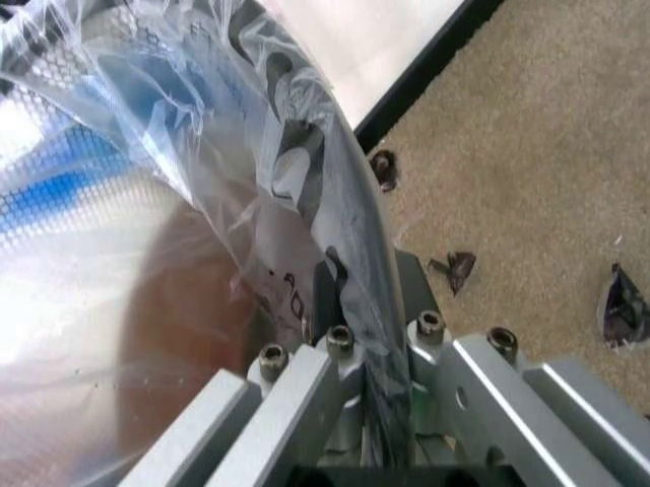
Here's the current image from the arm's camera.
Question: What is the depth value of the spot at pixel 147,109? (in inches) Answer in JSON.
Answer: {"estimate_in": 6.0}

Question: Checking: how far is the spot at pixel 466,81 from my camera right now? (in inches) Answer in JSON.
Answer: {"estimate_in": 19.2}

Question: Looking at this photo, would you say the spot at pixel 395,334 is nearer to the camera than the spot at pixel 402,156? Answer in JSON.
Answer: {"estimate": true}

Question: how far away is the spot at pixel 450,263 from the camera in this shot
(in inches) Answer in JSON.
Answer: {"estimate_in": 17.7}

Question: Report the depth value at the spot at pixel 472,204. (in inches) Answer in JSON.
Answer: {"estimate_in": 17.7}

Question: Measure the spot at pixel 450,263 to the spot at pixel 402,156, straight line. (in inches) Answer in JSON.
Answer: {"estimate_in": 6.2}

